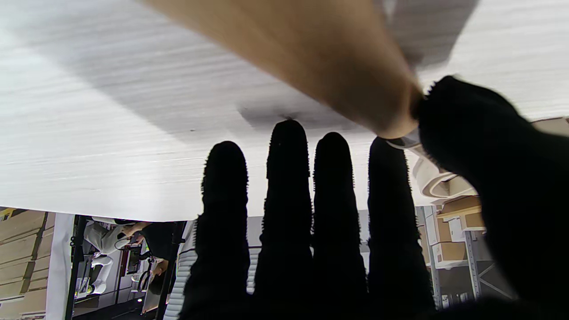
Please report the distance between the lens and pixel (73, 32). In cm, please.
Approx. 7.3 cm
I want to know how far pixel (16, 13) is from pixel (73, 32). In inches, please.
Approx. 0.5 in
